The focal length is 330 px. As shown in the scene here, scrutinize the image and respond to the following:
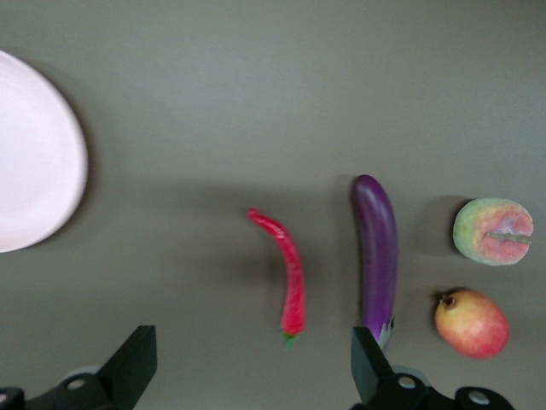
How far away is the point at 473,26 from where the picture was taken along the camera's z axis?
362mm

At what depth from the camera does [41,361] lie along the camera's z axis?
0.383 m

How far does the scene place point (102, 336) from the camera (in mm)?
386

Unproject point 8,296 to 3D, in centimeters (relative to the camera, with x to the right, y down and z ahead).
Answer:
(-29.6, 9.8, 36.4)

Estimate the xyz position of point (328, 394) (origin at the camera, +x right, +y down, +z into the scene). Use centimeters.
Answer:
(7.1, 24.8, 43.9)

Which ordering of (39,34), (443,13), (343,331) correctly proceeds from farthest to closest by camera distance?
(343,331) → (443,13) → (39,34)

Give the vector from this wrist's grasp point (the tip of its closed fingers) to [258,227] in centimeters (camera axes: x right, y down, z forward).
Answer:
(-0.9, -4.1, 21.7)

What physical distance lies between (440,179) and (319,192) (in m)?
0.149

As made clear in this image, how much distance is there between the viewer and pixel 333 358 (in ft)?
1.408

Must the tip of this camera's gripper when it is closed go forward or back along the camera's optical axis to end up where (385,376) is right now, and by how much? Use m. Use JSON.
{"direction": "back", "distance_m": 0.052}

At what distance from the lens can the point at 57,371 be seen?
38.8cm

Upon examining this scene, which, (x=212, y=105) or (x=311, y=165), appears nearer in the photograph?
(x=212, y=105)

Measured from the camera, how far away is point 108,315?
381mm

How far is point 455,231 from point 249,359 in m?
0.295

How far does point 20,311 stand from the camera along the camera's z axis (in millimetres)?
368

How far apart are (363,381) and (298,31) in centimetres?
33.1

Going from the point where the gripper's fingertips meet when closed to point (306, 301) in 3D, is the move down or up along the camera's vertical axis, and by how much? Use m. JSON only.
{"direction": "down", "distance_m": 0.052}

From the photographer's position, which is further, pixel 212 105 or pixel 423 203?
pixel 423 203

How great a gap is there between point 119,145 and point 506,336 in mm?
483

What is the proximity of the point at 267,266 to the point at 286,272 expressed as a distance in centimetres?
2.5

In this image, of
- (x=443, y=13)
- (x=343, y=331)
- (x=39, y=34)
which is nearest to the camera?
(x=39, y=34)

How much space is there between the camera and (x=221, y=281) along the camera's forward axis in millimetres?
389

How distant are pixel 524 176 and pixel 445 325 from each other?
209 mm

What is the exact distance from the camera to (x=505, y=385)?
472 mm

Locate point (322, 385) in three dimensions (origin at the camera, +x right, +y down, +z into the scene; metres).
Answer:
(0.063, 0.234, 0.435)

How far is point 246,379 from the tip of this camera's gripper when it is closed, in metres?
0.301
